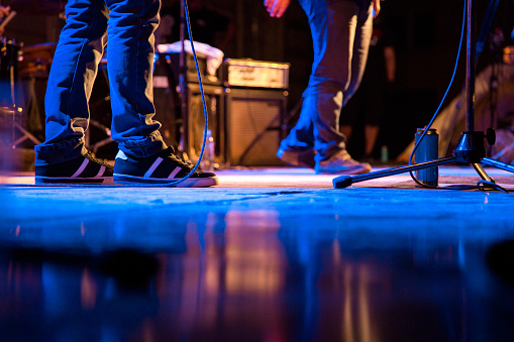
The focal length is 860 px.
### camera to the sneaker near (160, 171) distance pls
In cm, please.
About 234 cm.

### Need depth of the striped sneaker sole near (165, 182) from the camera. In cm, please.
235 cm from the camera.

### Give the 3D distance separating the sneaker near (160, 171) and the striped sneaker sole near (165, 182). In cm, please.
Somewhere around 3 cm.

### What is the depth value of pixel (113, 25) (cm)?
231 cm, roughly.

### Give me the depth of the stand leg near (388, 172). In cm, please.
220 cm.

